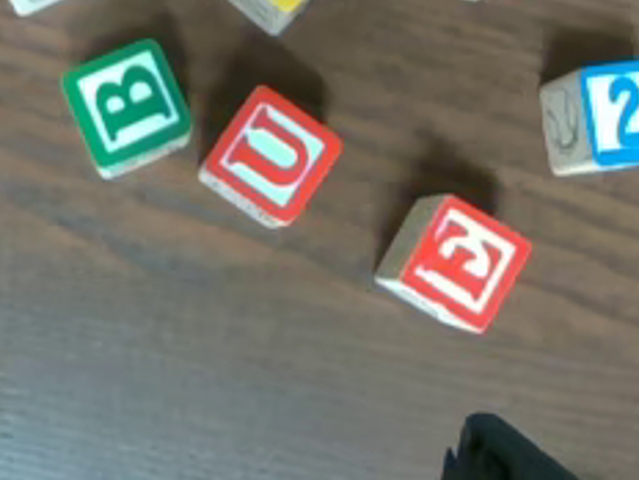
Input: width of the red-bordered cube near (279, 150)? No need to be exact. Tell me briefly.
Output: 3 centimetres, roughly.
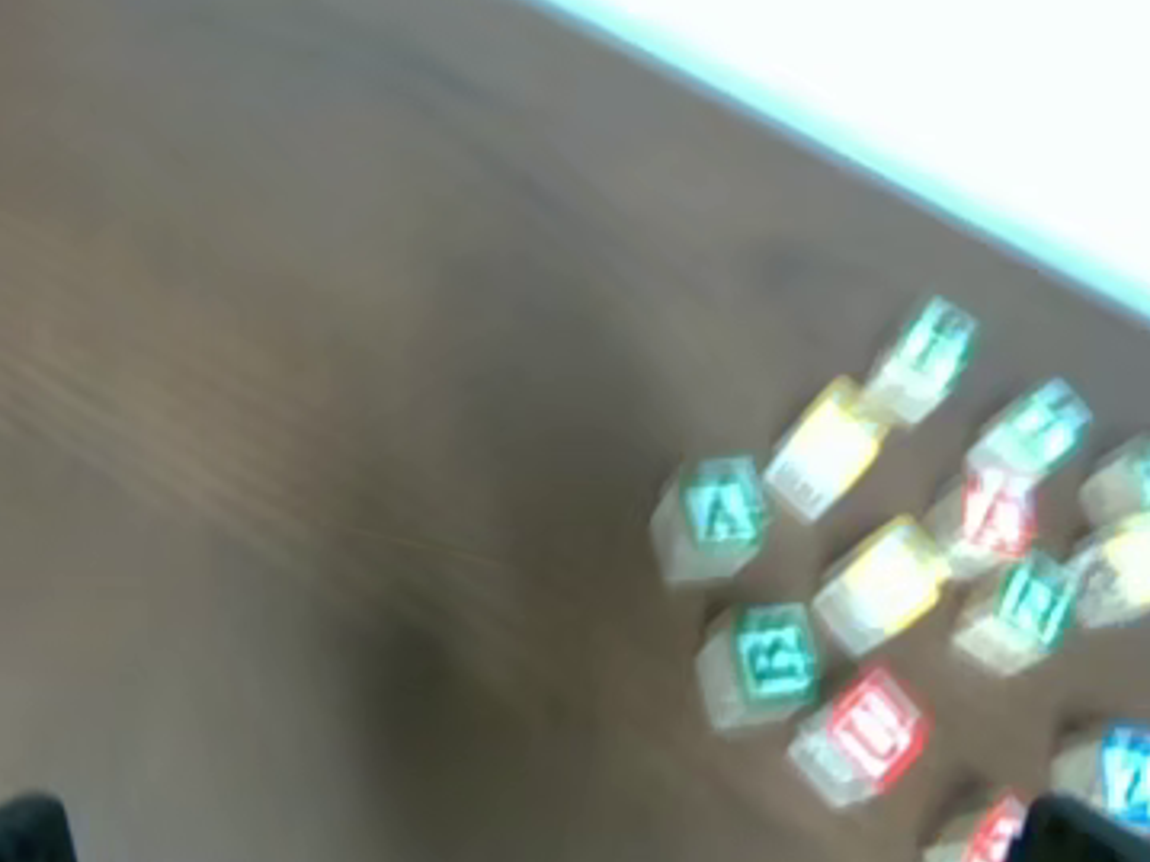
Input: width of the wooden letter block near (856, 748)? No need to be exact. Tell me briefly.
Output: 3 centimetres, roughly.
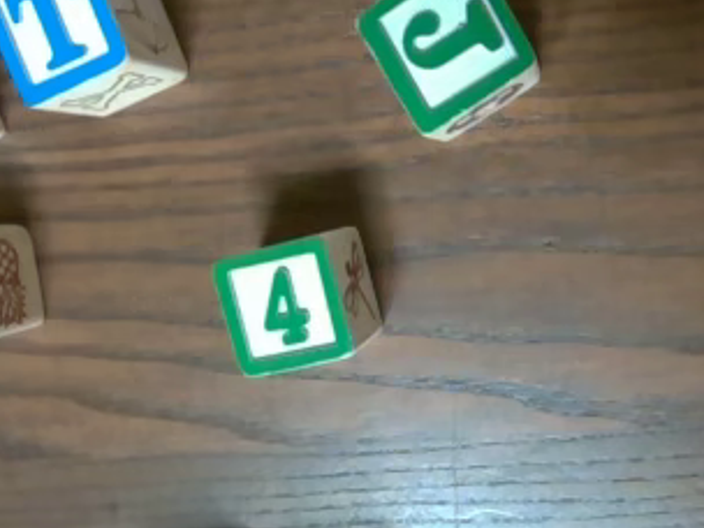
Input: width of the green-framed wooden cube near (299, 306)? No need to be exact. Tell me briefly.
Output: 4 centimetres, roughly.
